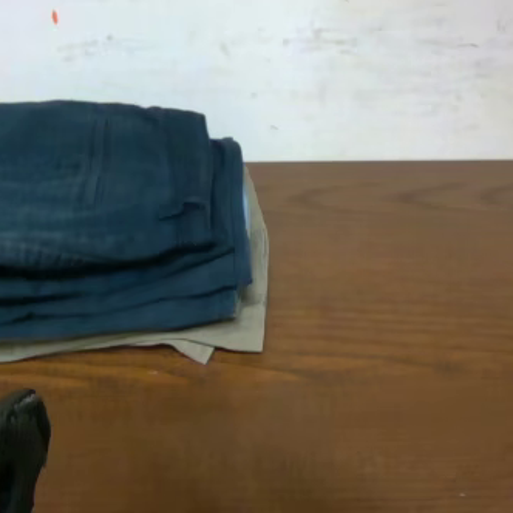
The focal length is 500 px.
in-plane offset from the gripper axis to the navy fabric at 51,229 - left: 0.14 metres; down: 0.06 metres
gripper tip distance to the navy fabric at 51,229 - 0.26 metres
